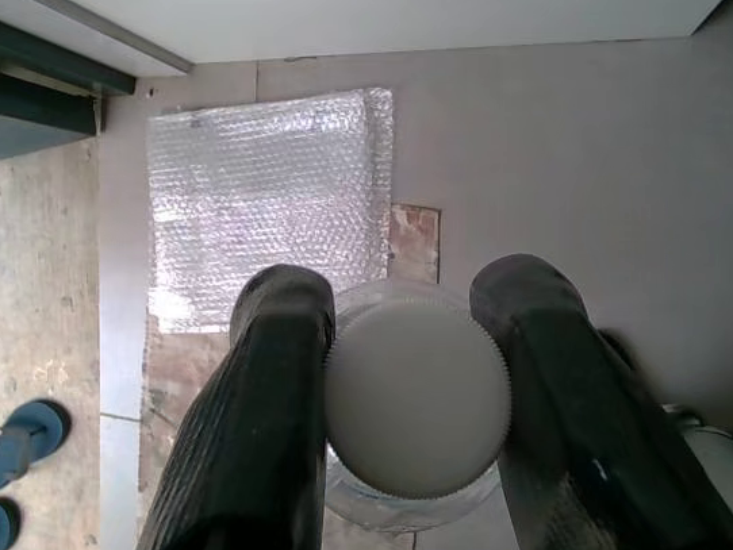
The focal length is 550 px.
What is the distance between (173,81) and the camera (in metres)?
0.72

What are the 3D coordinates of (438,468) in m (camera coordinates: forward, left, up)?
(0.074, -0.010, -0.026)

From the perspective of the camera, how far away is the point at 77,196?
850mm

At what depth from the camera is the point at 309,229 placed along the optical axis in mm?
681

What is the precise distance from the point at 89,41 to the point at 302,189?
0.930 feet

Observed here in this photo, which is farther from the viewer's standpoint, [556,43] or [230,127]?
[230,127]

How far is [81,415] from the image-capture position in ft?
2.90

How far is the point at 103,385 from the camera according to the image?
0.81 meters

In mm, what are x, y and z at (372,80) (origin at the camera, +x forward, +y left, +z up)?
(647, -7, 232)

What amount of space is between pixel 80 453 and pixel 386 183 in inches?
26.43

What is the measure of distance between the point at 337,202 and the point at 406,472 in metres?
0.61

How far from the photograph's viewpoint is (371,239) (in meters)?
0.66

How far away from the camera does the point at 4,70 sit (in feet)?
2.09

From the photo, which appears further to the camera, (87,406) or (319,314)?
(87,406)

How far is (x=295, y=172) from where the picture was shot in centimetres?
68.0

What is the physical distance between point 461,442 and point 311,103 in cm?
64.1

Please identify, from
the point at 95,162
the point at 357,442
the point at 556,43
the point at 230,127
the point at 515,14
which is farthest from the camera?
the point at 95,162

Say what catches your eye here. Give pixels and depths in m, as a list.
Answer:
- tiled floor [578,166]: 0.597 m
- sliding door track [8,66]: 0.630 m
- ribbed grey lid [418,396]: 0.076 m
